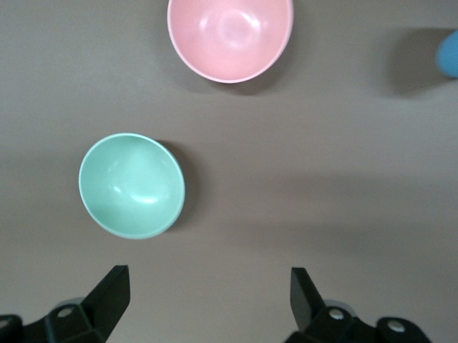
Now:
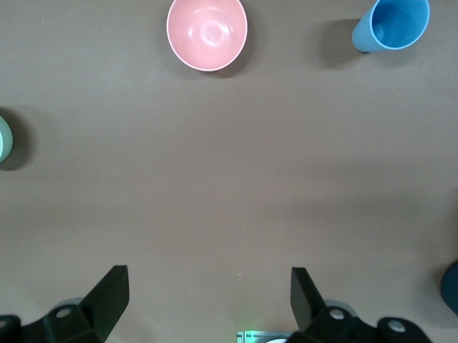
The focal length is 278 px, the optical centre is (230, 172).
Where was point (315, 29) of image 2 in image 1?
[384, 39]
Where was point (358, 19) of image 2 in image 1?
[451, 30]
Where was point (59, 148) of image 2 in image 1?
[1, 169]
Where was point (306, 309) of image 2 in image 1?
on the gripper
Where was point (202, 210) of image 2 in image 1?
[196, 273]
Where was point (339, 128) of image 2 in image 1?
[401, 182]
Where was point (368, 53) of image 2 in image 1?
[456, 79]
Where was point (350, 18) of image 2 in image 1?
[439, 27]
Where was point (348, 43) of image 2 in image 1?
[430, 62]
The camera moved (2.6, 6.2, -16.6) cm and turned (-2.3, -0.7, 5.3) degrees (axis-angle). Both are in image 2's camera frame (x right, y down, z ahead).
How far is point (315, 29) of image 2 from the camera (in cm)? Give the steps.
In image 1: (384, 39)
Lens distortion: small
Corrected for the turn = (384, 39) rotated by (2.3, 0.7, -5.3) degrees = (378, 10)
Disparity in x = 378 - 315 = 63 px
Pixels from centre = 378 - 230 = 148 px
Depth = (focal length × move right - pixels from centre × move ahead) / disparity = (278 × 2.6 - 148 × (-16.6)) / 63 = (722.8 - (-2456.8)) / 63 = 3179.6 / 63 = 50.5 cm
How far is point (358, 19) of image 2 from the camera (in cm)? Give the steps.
In image 1: (451, 30)
Lens distortion: small
Corrected for the turn = (451, 30) rotated by (2.3, 0.7, -5.3) degrees = (447, -7)
Disparity in x = 447 - 358 = 89 px
Pixels from centre = 447 - 230 = 217 px
Depth = (focal length × move right - pixels from centre × move ahead) / disparity = (278 × 2.6 - 217 × (-16.6)) / 89 = (722.8 - (-3602.2)) / 89 = 4325 / 89 = 48.6 cm
